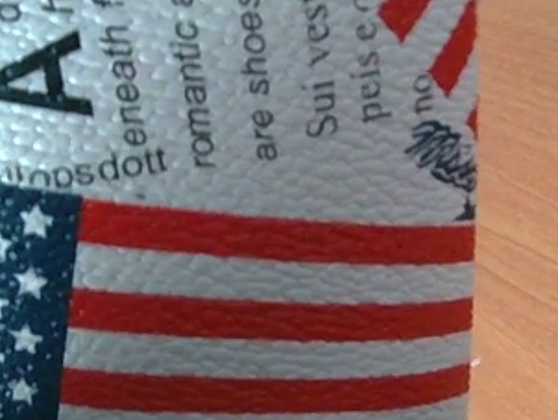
Prompt: Which of the surface at column 111, row 78 or the surface at column 549, row 343 is the shorter distance from the camera?
Response: Closer: the surface at column 111, row 78

Prompt: So how far is the surface at column 191, row 276 from the surface at column 409, row 52 in meters?
Response: The distance is about 0.028 metres.

Prompt: How far does the surface at column 130, row 382 lie from the point of view of this shot in meters?
Response: Somewhere near 0.069 metres.

